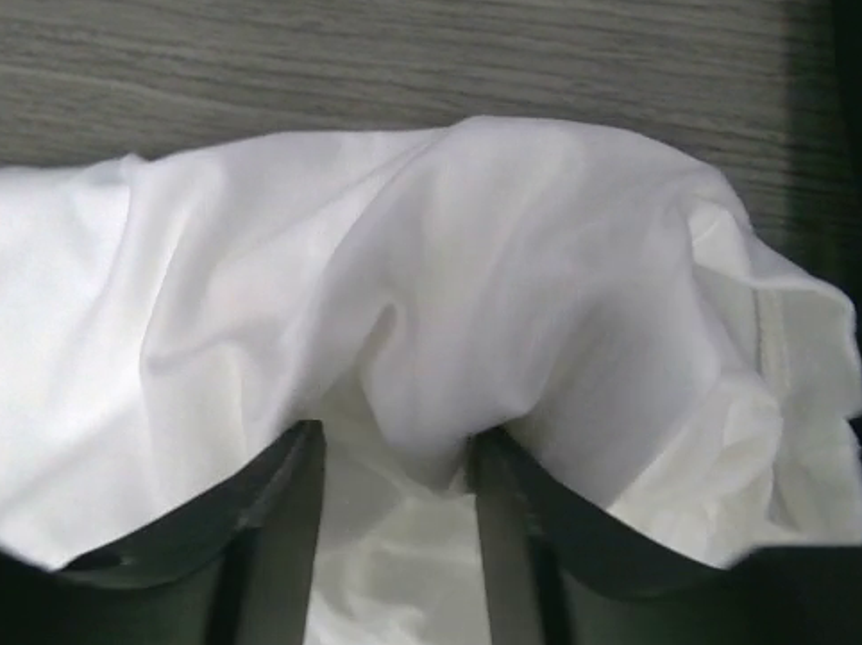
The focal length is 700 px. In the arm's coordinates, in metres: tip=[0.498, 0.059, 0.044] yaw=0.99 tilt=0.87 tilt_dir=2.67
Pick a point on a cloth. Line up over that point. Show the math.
Cloth: at (70, 343)
Going straight down, the gripper lands at: (395, 444)
Offset right in the image: about -0.074 m
Offset up in the image: about 0.022 m
Image right, in the arm's axes = (cos(yaw), sin(yaw)) = (cos(0.99), sin(0.99)) = (0.549, 0.836)
Image up, in the arm's axes = (-sin(yaw), cos(yaw)) = (-0.836, 0.549)
Move = offset right * image right + offset up * image up = -0.074 * (0.549, 0.836) + 0.022 * (-0.836, 0.549) = (-0.059, -0.050) m
New position = tip + move = (0.498, 0.059) + (-0.059, -0.050) = (0.439, 0.009) m
Distance to move = sqrt((-0.059)^2 + (-0.050)^2) = 0.077 m
Lined up already (within 0.02 m)? 0.077 >= 0.02, so no
